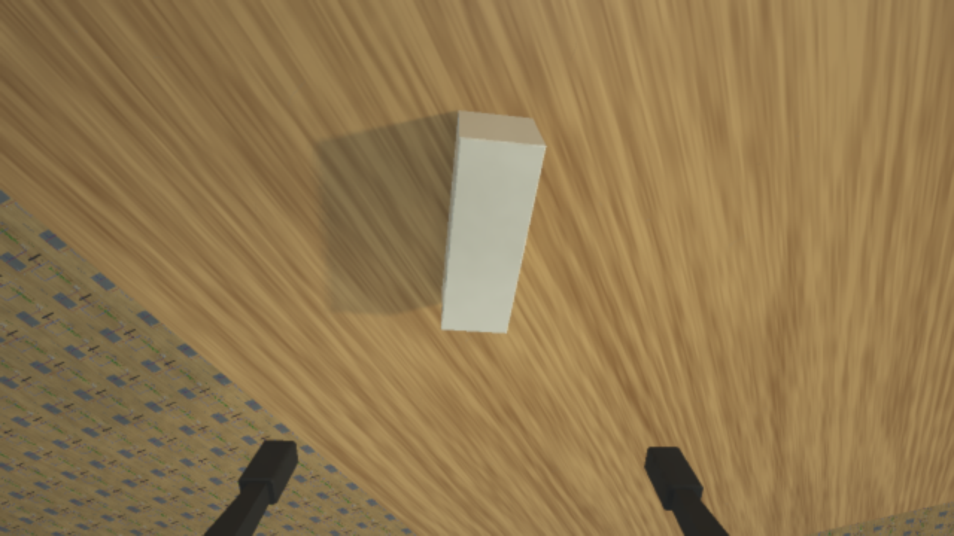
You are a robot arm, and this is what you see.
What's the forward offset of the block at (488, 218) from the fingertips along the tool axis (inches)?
Approximately 4.1in

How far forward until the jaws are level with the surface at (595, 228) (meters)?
Approximately 0.157m

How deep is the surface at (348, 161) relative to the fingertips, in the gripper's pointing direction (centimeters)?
Approximately 13.8cm

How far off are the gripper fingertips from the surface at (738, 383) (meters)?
Approximately 0.316m

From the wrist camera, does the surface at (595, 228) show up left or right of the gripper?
Right

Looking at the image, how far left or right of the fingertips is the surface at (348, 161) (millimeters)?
Left: 69mm

